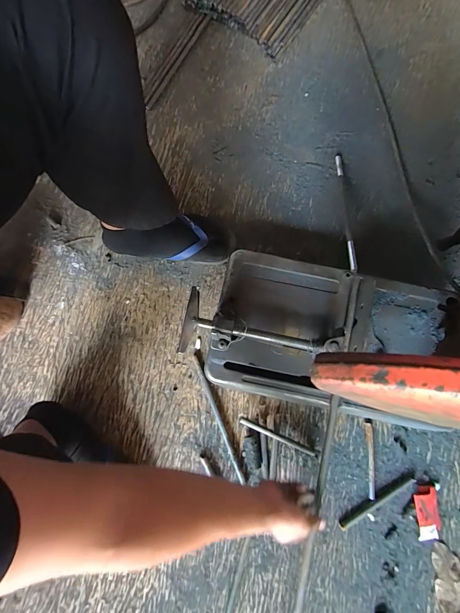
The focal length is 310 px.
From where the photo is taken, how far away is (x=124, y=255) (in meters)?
0.664

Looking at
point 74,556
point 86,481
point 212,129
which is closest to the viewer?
point 74,556

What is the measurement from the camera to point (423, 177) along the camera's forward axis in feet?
2.288

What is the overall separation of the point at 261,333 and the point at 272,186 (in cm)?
36.1

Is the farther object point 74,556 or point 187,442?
point 187,442

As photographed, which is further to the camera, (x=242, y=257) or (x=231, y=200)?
(x=231, y=200)

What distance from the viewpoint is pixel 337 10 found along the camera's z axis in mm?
788

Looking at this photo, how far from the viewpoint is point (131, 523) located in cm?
27.5

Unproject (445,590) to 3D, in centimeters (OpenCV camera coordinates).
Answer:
(36.6, 48.2, 53.0)

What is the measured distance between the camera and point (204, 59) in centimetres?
76.6

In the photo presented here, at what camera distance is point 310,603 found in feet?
1.725

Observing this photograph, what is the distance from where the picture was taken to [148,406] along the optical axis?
1.957 feet

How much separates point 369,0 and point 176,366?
1.019 meters

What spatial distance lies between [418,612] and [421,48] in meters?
1.187

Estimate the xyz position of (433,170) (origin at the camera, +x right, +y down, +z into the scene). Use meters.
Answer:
(0.453, -0.304, 0.696)

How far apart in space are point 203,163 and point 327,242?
1.088 feet

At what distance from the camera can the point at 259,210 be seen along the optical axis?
68.8 centimetres

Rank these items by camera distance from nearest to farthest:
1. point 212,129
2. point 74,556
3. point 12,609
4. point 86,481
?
point 74,556, point 86,481, point 12,609, point 212,129

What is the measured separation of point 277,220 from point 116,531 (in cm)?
60.2

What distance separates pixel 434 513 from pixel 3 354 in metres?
0.861

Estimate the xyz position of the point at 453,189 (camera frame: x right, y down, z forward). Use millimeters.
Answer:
(493, -259, 687)

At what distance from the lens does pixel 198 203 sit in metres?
0.694

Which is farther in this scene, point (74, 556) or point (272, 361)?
point (272, 361)
